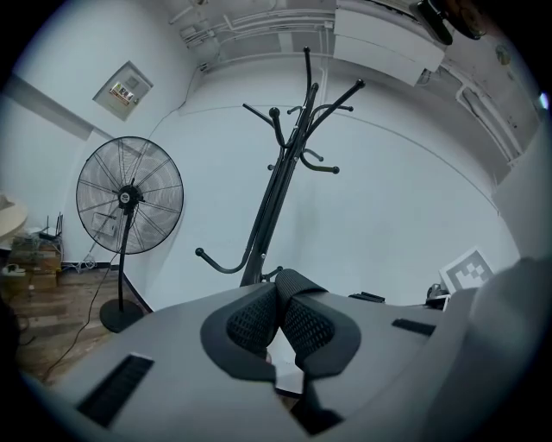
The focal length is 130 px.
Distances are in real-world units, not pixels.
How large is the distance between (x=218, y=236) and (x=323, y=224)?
67.8 cm

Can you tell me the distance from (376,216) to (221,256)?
103.1 cm

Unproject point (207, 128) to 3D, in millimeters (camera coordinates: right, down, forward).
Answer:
(-685, -927, 1076)

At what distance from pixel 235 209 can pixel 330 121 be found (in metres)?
1.021

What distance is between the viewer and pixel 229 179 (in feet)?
2.968

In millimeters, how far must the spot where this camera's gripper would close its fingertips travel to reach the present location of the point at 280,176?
277

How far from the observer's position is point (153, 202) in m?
0.771

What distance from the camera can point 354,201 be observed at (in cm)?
73.6

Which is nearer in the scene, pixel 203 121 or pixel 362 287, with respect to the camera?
pixel 362 287

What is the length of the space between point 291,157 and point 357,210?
61.5 centimetres

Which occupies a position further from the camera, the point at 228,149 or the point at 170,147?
the point at 170,147

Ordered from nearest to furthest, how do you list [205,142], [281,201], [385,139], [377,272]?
[281,201], [377,272], [385,139], [205,142]

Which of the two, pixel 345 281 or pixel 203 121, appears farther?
pixel 203 121

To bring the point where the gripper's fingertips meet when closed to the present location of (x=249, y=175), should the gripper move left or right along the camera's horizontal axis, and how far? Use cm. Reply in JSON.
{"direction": "left", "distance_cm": 18.7}

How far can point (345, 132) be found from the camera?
2.719ft

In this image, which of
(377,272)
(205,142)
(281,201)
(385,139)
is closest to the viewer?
(281,201)

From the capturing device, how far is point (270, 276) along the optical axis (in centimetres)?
37.2

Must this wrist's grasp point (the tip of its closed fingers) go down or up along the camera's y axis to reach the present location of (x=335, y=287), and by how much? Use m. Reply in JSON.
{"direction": "down", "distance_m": 0.343}

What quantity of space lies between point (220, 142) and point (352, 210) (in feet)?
3.810

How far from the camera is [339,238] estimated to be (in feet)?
2.345

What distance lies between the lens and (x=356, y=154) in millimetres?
785

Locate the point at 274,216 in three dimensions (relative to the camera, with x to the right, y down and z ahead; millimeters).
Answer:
(-1, -9, 322)

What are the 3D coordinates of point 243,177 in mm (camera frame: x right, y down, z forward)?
(-223, -299, 886)

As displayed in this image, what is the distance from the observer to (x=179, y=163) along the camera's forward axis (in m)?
1.046

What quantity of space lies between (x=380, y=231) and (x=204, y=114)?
199.0cm

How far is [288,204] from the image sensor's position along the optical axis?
799 mm

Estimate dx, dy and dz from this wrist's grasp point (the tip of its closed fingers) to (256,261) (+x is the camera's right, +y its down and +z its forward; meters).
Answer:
(-0.052, 0.046, 0.192)
